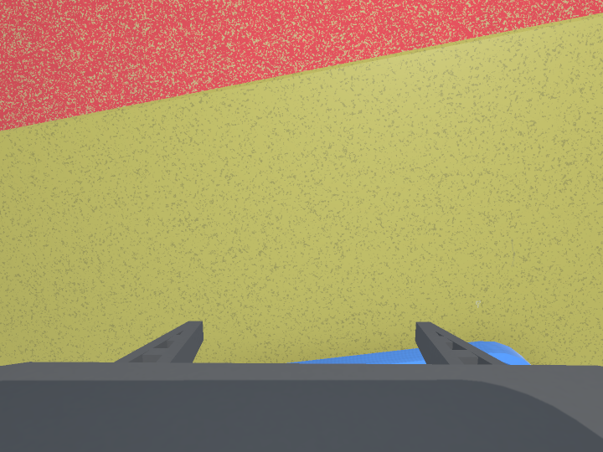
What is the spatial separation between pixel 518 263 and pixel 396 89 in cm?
10.4

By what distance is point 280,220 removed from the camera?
189 millimetres

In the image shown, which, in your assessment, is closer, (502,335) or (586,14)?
(502,335)

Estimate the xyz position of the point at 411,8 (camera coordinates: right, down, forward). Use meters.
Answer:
(0.263, -0.519, 0.899)

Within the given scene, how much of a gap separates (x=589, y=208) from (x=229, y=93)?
0.594 ft

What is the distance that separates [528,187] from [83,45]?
3.638 feet

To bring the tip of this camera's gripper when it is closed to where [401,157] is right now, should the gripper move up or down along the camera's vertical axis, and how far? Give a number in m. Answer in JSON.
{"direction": "up", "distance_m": 0.064}

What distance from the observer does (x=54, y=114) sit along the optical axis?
0.984 metres

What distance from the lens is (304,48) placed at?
3.037 ft

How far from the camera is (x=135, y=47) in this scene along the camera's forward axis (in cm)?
94.7

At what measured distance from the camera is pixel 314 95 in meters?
0.179

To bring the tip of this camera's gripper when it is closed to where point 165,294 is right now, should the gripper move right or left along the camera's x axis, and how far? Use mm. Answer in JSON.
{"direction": "left", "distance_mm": 74}

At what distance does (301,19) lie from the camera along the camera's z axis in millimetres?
916

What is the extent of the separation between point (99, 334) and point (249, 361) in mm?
83

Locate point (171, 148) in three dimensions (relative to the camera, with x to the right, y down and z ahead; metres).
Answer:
(-0.065, -0.038, 0.186)

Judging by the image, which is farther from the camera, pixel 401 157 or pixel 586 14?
pixel 586 14

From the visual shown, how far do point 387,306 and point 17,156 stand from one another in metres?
0.204

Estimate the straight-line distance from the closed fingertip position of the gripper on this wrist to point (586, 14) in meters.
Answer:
1.145

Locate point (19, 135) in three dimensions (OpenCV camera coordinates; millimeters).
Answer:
(-142, -46, 190)

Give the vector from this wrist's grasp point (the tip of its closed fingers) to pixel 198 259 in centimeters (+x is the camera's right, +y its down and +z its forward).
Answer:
(-5.6, -1.4, 8.3)

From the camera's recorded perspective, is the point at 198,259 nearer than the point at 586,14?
Yes

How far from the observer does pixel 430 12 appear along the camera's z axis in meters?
0.898

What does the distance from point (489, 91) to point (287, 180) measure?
0.103 m

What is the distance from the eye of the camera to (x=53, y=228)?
0.196 metres

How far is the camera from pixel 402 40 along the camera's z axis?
911 millimetres
